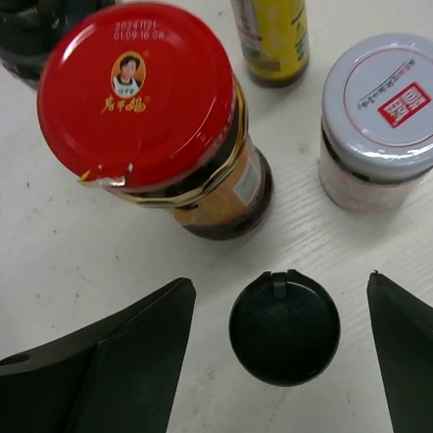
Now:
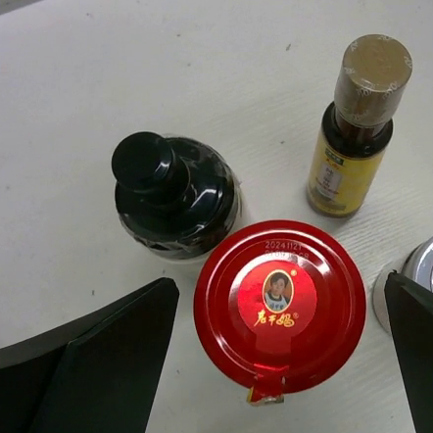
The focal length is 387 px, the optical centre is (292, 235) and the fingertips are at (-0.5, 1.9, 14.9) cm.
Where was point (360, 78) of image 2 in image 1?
out of view
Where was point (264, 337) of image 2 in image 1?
[110, 125]
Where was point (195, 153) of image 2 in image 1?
out of view
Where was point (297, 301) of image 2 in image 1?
[149, 82]
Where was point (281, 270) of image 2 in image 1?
[132, 51]
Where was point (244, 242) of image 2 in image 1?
[92, 27]
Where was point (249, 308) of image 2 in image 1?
[95, 96]
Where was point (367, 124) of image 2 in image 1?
out of view
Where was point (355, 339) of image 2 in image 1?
[222, 122]
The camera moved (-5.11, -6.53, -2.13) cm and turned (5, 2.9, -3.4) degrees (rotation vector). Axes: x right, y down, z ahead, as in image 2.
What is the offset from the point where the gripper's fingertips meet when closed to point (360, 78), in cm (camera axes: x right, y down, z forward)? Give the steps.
In image 1: out of view, so can't triangulate
Estimated depth ≈ 15.1 cm
Right of the camera = (x - centre x) · depth / focal length = (360 - 292) · 15.1 / 387 = 2.7 cm
Down from the camera = (y - centre y) · depth / focal length = (78 - 235) · 15.1 / 387 = -6.1 cm
From the fingertips = (right, down, depth) - fingertips = (2.7, -6.1, 15.1) - (-0.5, 1.9, 14.9) = (3.2, -8.0, 0.2) cm
Is that point where the fingertips would close? no
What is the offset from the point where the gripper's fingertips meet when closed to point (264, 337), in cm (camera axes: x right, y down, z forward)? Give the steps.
In image 1: (110, 125)
Lens distortion: small
Without the rotation = (110, 125) rotated by (-5, -2.9, 3.4) degrees = (96, 147)
Disparity in y = 147 - 337 = -190 px
Pixels from centre = 147 - 235 = -88 px
Depth = (focal length · move down - pixels from centre · move ahead) / disparity = (387 · (-6.53) - (-88) · (-2.13)) / (-190) = (-2527.11 - 187.44) / (-190) = -2714.55 / (-190) = 14.3 cm
Right of the camera = (x - centre x) · depth / focal length = (264 - 292) · 14.3 / 387 = -1.0 cm
Down from the camera = (y - centre y) · depth / focal length = (337 - 235) · 14.3 / 387 = 3.8 cm
From the fingertips = (right, down, depth) - fingertips = (-1.0, 3.8, 14.3) - (-0.5, 1.9, 14.9) = (-0.5, 1.9, -0.6) cm
Is that point where the fingertips would close? yes
